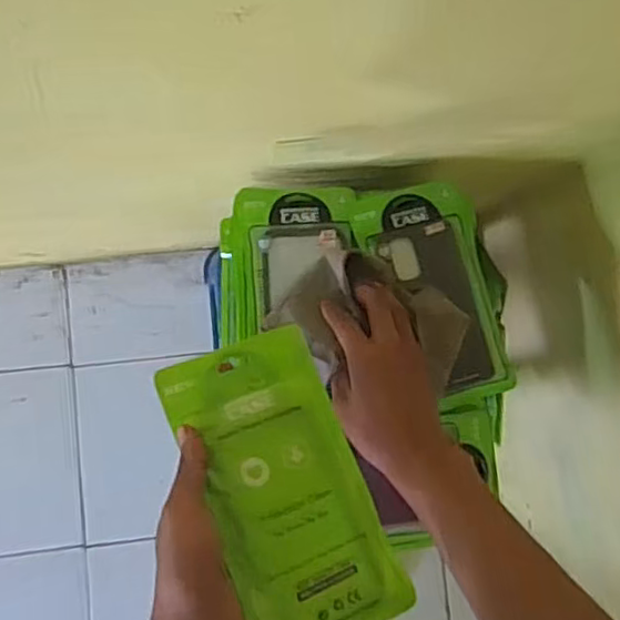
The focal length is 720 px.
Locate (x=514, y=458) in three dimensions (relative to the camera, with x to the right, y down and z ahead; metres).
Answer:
(0.318, 0.230, 1.114)

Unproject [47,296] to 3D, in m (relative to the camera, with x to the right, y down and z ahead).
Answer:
(-0.457, -0.024, 1.265)

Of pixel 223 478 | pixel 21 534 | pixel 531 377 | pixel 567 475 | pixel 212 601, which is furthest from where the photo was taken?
pixel 21 534

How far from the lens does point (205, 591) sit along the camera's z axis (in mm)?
449

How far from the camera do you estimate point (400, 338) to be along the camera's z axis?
586 millimetres

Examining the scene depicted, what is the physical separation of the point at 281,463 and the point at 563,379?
1.709ft

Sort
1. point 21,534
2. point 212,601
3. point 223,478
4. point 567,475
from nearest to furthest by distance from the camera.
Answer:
1. point 212,601
2. point 223,478
3. point 567,475
4. point 21,534

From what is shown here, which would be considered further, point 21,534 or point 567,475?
point 21,534

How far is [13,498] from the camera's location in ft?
4.29

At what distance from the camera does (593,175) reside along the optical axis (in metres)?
0.76

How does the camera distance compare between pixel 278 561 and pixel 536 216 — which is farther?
pixel 536 216

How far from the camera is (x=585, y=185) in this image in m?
0.79

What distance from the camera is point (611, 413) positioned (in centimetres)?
79.5

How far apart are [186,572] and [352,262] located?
30.3 centimetres

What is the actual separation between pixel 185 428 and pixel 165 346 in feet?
2.67

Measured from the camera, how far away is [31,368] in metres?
1.27

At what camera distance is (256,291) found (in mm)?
672

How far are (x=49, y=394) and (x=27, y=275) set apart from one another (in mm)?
211

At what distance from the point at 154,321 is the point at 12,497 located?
1.311 feet

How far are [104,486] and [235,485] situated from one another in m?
0.87

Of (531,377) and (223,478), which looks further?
(531,377)

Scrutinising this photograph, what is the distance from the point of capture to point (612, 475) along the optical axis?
799mm

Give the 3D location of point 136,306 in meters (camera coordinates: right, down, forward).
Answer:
(-0.306, -0.007, 1.282)
